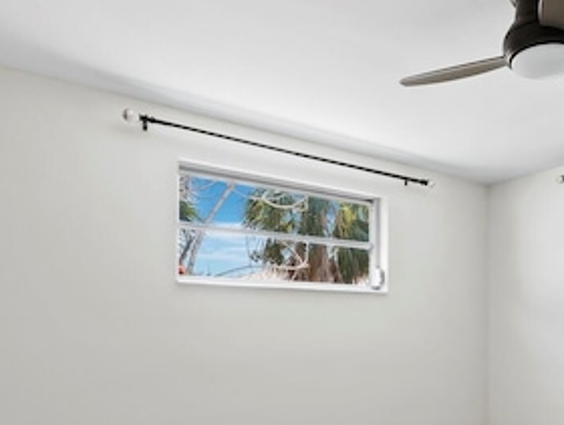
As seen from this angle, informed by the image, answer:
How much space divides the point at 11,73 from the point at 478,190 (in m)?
3.03

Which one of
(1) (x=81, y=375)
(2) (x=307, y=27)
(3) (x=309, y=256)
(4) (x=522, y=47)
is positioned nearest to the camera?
(4) (x=522, y=47)

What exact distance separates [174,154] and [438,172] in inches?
74.4

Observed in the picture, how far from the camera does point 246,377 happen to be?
3.28 meters

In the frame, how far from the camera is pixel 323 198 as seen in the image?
3856 mm

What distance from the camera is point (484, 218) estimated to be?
437 cm

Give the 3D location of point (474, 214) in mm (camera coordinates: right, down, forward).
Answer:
(1511, 0, 4328)

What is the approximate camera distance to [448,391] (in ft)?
12.9

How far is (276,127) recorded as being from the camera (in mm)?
3558

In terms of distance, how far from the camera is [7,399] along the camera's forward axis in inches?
109

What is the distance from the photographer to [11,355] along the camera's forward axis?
111 inches

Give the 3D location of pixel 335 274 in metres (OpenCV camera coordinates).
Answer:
(0.37, 0.41, 3.79)

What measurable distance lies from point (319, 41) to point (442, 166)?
1867 mm

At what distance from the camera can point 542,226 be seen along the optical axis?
12.7ft

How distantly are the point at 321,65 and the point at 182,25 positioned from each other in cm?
57

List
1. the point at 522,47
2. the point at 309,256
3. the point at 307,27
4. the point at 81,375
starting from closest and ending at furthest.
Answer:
the point at 522,47, the point at 307,27, the point at 81,375, the point at 309,256

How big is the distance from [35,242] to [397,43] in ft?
6.08

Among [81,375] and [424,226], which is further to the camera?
[424,226]

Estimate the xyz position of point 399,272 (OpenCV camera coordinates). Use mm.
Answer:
(826, 416, 3902)

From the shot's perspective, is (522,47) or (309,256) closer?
(522,47)

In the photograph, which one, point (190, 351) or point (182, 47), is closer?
point (182, 47)

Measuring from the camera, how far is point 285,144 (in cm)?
366

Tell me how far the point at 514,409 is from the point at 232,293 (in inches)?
89.9
